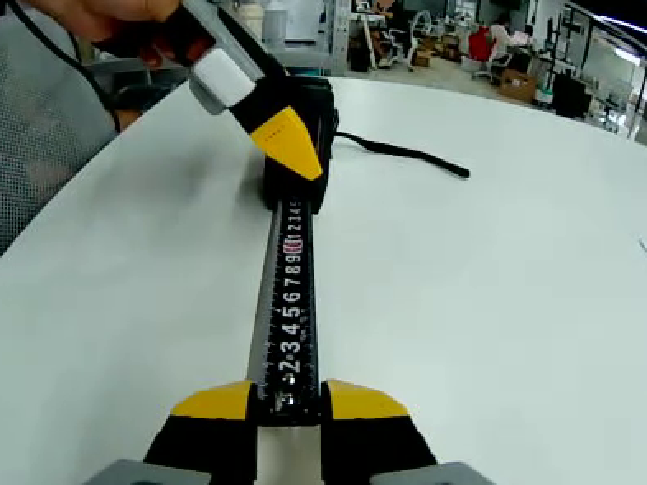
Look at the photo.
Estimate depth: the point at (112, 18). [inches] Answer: The point at (112, 18) sits about 5.9in away.
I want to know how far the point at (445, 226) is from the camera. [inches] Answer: Somewhere near 9.7in.
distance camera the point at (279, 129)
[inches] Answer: Its depth is about 7.4in.
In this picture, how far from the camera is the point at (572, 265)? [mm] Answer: Its depth is about 220mm.
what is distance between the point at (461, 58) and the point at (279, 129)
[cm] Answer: Roughly 554.4cm in a straight line.
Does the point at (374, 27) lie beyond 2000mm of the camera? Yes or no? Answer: Yes.
